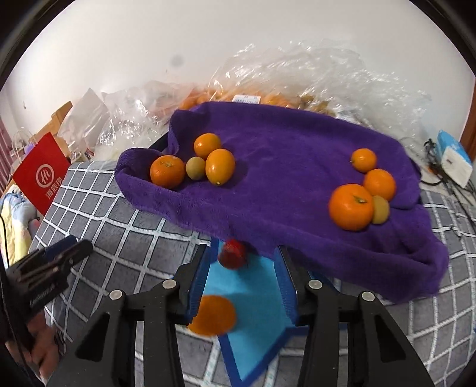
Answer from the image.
Suppose the red fruit at column 232, row 257 stays put and the big mandarin at column 351, row 203 is blown away from it. Would the big mandarin at column 351, row 203 drift to the right in the photo?

yes

If this photo were flipped horizontally, which side would the grey checked cover at column 139, row 249 be on, left or right?

right

Sweeping the gripper from the image's left edge toward its right edge, which object does it meet first, the big mandarin at column 351, row 203 or the red fruit at column 232, row 257?

the red fruit

To centre the grey checked cover at column 139, row 249 in the shot, which way should the camera pan, right or left?

left

